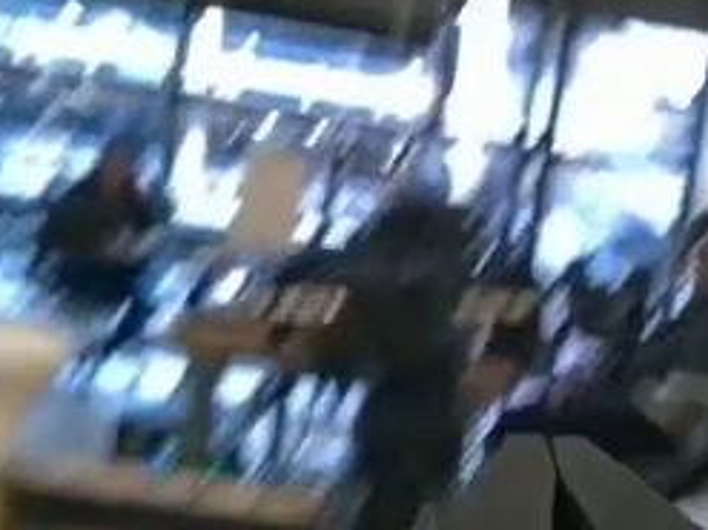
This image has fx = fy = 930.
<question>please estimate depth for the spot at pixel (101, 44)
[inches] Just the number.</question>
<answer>175.8</answer>
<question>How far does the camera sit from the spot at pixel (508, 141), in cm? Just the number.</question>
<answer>427.4</answer>
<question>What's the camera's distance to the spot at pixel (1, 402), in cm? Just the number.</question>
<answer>65.8</answer>
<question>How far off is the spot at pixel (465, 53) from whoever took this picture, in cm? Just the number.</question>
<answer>433.4</answer>
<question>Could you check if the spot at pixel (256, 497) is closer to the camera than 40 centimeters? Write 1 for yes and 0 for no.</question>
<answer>0</answer>
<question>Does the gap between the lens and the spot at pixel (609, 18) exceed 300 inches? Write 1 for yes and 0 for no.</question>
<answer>0</answer>
